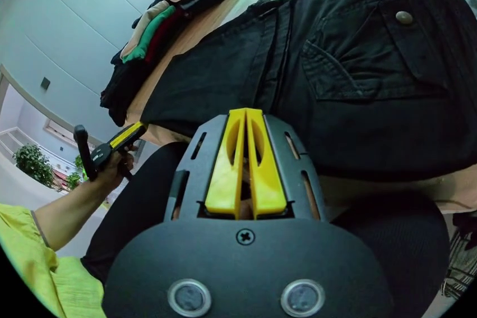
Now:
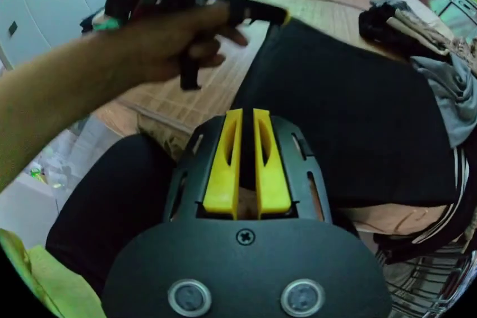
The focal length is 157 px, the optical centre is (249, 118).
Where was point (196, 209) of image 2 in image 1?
on the gripper
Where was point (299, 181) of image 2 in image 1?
moved
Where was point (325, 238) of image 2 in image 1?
on the gripper
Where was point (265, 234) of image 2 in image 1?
on the gripper
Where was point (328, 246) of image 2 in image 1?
on the gripper
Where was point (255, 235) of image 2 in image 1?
on the gripper
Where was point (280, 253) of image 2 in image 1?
on the gripper
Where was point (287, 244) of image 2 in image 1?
on the gripper
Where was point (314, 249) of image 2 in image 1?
on the gripper
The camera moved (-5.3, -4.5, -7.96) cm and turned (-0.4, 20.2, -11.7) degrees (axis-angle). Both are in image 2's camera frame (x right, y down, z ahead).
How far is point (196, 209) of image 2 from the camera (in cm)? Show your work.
Same point in image 1: it moves with the camera, so can't triangulate
Depth ≈ 5.8 cm
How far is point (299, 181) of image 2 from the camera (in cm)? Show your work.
Same point in image 1: it moved, so can't triangulate
Depth ≈ 6.9 cm
